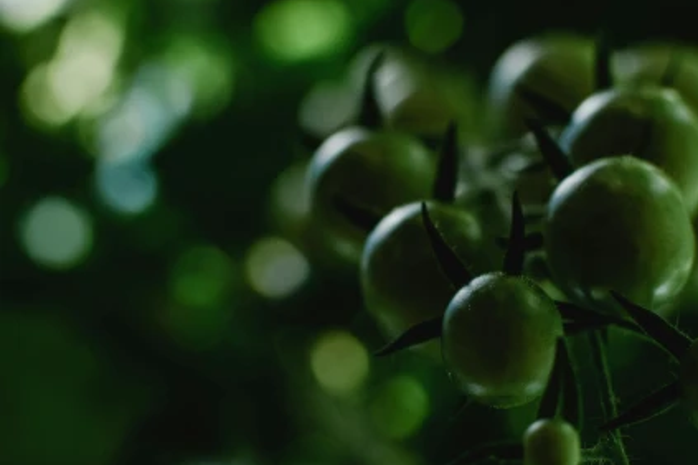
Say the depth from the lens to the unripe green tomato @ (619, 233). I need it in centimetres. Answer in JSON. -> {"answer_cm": 24.3}
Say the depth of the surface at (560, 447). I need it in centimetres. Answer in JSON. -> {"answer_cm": 22.9}
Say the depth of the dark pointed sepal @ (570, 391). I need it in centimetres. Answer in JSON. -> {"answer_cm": 24.3}
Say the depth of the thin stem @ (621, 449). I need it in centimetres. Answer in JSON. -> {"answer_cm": 23.3}
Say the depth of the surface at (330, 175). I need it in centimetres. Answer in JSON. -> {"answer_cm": 29.5}
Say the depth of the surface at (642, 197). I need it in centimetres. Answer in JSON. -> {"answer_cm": 24.7}
